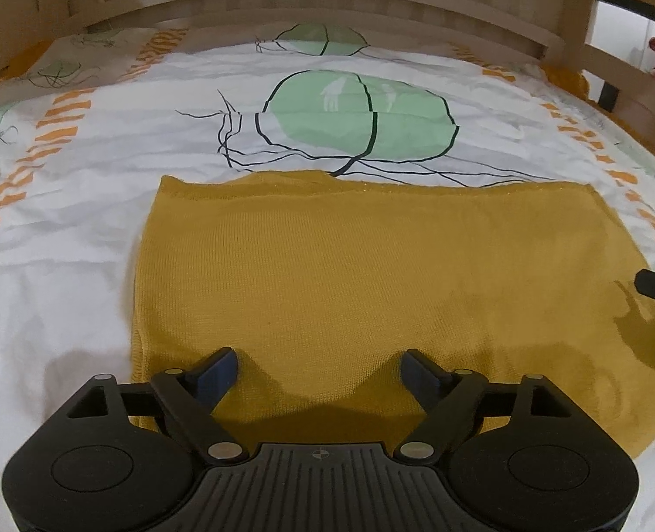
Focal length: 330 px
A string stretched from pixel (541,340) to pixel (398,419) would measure 0.09 meters.
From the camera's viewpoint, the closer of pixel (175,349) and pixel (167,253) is pixel (175,349).
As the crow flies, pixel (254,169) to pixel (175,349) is 0.17 meters.
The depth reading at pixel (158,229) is 0.17 meters.
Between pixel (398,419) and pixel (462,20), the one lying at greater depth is pixel (462,20).
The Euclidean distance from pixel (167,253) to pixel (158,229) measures 0.02 meters.
